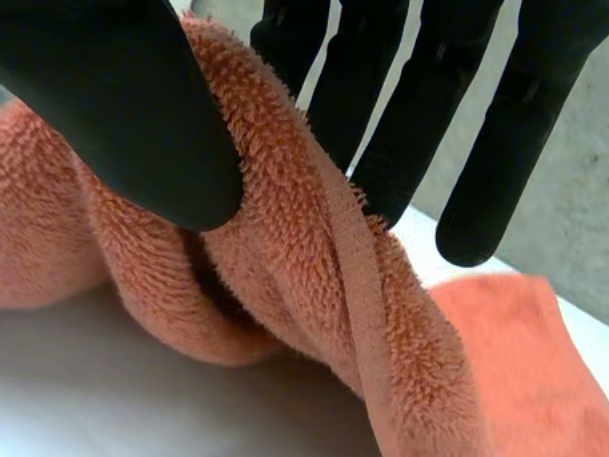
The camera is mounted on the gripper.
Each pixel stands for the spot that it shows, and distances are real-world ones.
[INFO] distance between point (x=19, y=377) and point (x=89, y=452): 5.3cm.
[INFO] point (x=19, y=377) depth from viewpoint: 24.7cm.
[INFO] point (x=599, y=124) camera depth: 56.5cm.
